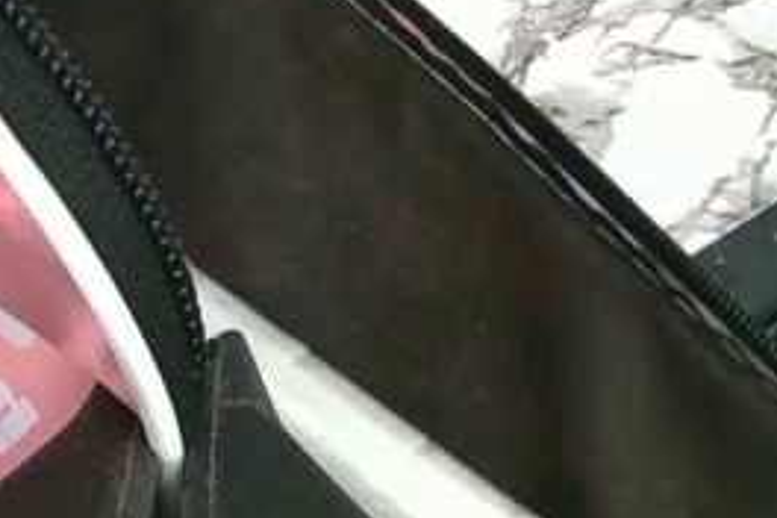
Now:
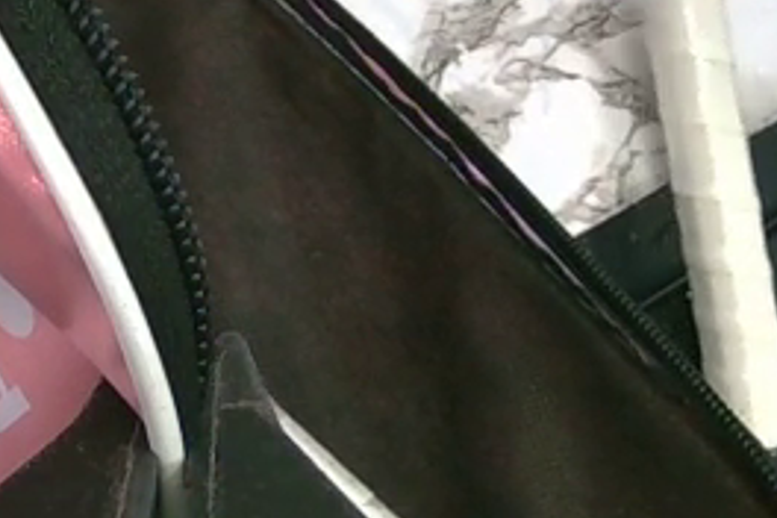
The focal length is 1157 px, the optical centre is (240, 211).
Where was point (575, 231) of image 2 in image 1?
[696, 238]
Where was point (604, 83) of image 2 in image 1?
[732, 62]
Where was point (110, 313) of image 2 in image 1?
moved
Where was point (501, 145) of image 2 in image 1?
[601, 146]
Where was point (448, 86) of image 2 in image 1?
[536, 87]
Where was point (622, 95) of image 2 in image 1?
[755, 74]
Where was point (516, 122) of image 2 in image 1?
[620, 120]
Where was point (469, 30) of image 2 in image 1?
[558, 16]
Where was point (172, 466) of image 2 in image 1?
on the gripper
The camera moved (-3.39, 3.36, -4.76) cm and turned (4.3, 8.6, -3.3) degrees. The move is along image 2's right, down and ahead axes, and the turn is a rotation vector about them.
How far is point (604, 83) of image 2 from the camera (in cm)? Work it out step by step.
Same point in image 1: (732, 62)
Lens distortion: small
With the camera's turn undone = (732, 62) rotated by (-4.3, -8.6, 3.3) degrees = (540, 177)
Parallax in y = 177 − 83 = 94 px
Pixels from centre = 177 − 211 = -34 px
Depth = (focal length × move down − pixels from centre × move ahead) / parallax = (1157 × 3.36 − (-34) × (-4.76)) / 94 = (3887.52 − 161.84) / 94 = 3725.68 / 94 = 39.6 cm
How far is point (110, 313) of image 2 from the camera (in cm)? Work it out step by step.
Same point in image 1: it moved, so can't triangulate
Depth ≈ 9.9 cm
